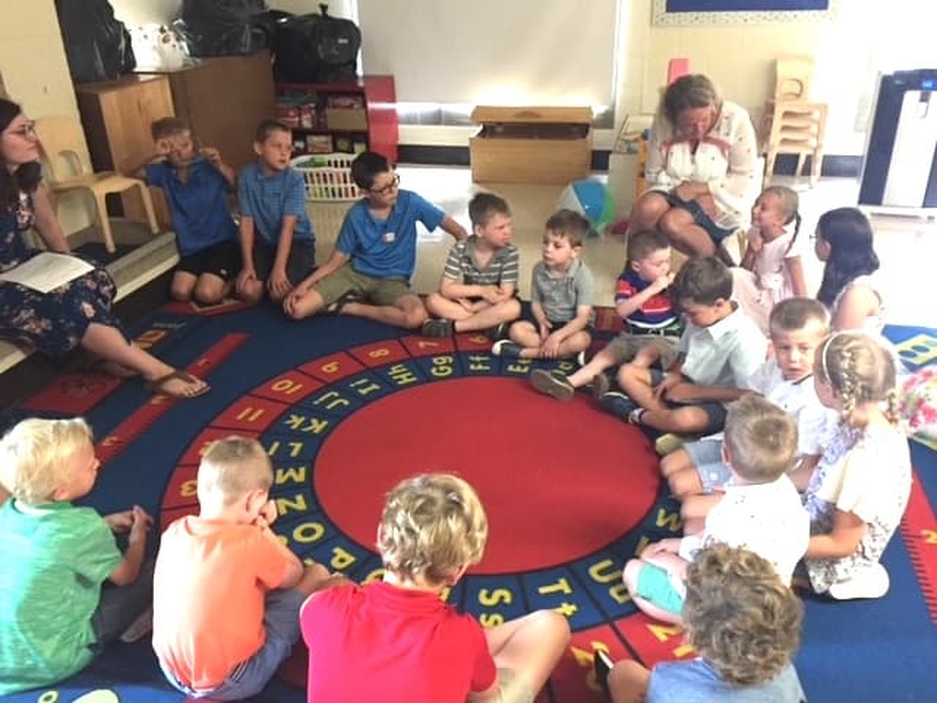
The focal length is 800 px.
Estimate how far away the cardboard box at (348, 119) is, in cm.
528.5
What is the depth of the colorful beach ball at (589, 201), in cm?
426.6
